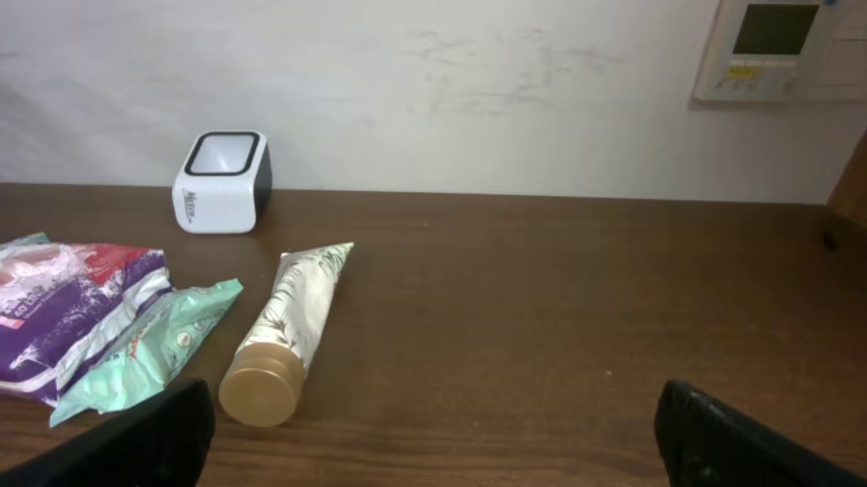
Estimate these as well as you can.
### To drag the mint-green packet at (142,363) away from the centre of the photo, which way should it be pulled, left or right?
left

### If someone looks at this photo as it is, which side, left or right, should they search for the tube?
left

